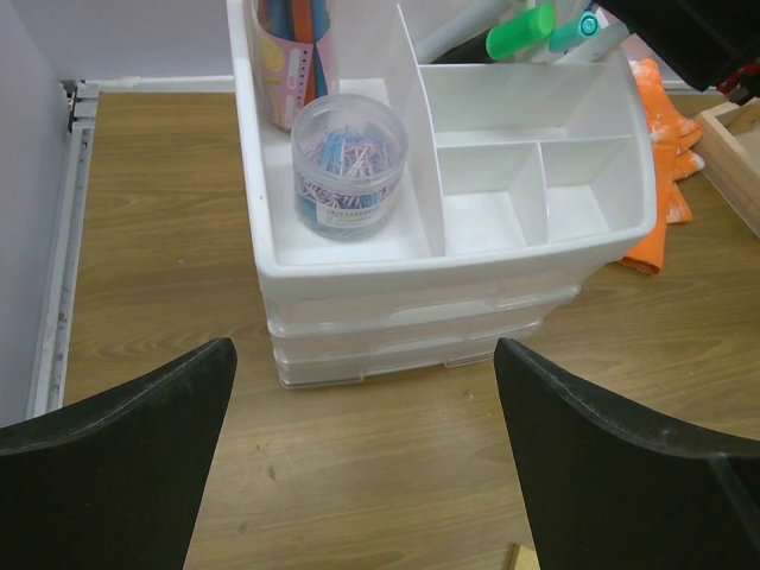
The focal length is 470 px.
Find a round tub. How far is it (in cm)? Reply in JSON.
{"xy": [348, 160], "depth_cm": 23.8}
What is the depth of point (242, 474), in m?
0.395
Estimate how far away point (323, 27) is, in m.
0.237
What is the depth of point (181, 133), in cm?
53.2
